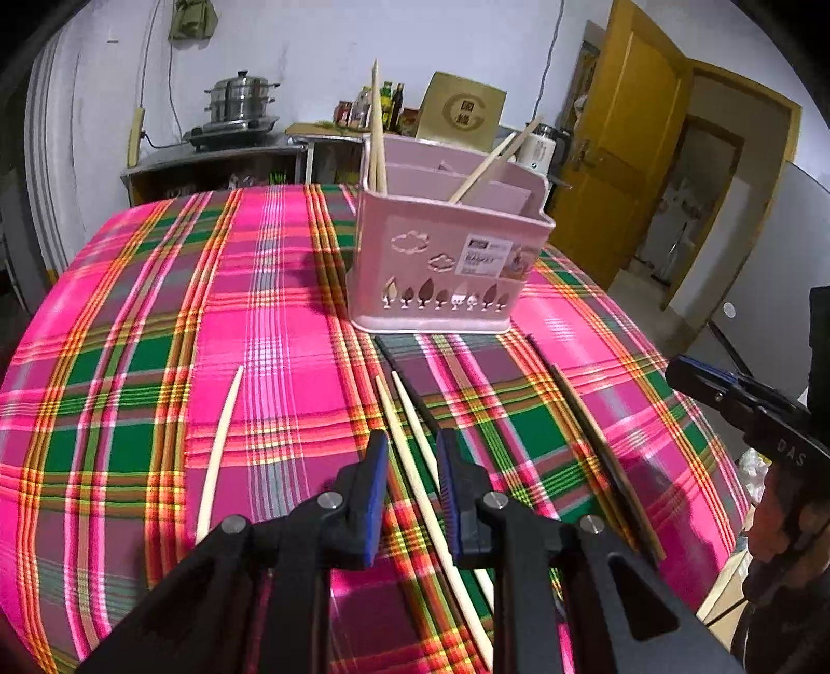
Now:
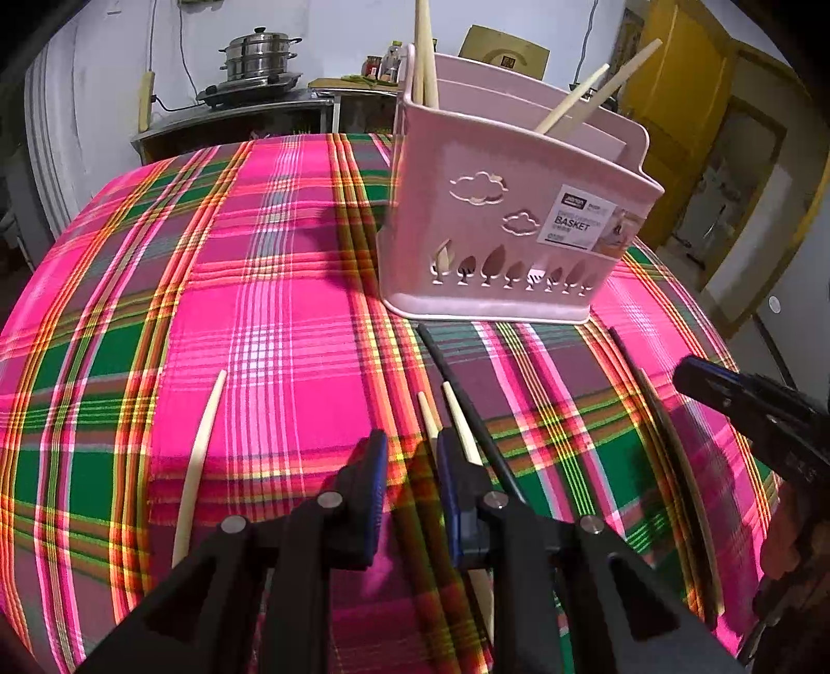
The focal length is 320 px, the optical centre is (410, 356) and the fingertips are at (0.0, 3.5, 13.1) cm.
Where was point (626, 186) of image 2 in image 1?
[520, 229]
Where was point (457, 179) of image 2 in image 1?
[395, 237]
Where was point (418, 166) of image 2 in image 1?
[370, 231]
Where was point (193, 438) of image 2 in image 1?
[220, 410]
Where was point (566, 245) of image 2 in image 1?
[478, 275]
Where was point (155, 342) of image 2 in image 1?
[185, 348]
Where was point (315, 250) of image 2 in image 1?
[301, 286]
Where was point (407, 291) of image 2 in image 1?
[367, 313]
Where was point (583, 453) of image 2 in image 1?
[497, 419]
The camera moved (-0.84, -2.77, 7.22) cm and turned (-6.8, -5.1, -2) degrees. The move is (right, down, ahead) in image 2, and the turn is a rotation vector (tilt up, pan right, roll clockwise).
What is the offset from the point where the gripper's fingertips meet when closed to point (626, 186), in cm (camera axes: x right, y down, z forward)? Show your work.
In image 1: (520, 229)
Lens distortion: too large to triangulate
Depth: about 11.5 cm
Right of the camera: about 10.7 cm
Down from the camera: about -8.4 cm
From the fingertips = (right, down, depth) - fingertips = (10.7, -8.4, 11.5) - (0.0, 3.5, 13.1) = (10.7, -11.9, -1.6) cm
Between the fingers? no
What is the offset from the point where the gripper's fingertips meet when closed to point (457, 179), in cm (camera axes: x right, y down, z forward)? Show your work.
In image 1: (395, 237)
Lens distortion: too large to triangulate
Depth: about 11.6 cm
Right of the camera: about 1.9 cm
Down from the camera: about -7.3 cm
From the fingertips = (right, down, depth) - fingertips = (1.9, -7.3, 11.6) - (0.0, 3.5, 13.1) = (1.9, -10.8, -1.5) cm
Between the fingers? no
